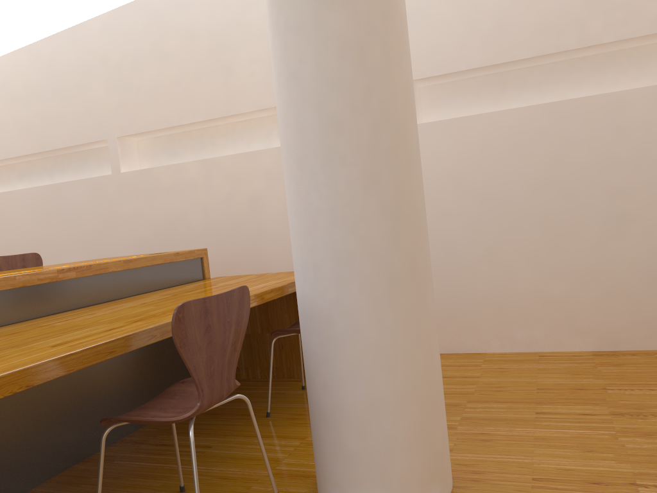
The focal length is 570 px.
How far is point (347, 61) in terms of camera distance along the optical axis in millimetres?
1556

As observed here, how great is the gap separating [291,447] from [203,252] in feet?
4.74

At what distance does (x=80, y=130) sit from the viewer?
14.1 feet

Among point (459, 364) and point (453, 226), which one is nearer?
point (459, 364)

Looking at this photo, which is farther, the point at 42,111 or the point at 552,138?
the point at 42,111

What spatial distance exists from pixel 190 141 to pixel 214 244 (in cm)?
84

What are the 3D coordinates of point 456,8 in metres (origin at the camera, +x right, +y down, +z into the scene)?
(0.73, -1.36, 3.25)

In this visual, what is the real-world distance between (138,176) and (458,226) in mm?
2313

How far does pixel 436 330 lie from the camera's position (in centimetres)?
173

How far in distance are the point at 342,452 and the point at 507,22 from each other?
257cm

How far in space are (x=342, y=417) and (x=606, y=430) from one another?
1.08 meters

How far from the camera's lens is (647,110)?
2.95 meters

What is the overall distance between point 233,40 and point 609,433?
314 centimetres

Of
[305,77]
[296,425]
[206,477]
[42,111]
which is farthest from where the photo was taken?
[42,111]

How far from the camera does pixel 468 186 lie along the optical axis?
330 centimetres

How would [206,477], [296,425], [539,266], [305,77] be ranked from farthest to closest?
[539,266] → [296,425] → [206,477] → [305,77]

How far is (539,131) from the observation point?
314 centimetres

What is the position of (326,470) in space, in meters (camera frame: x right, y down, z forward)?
(-0.01, 0.67, 1.69)

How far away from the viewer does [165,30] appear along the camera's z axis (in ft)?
13.0

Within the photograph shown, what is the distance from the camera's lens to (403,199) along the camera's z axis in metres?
1.61

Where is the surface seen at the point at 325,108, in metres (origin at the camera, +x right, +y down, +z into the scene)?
(-0.01, -0.38, 1.57)

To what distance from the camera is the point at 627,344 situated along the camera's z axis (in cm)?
307

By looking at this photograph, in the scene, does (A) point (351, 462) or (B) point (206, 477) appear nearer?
(A) point (351, 462)
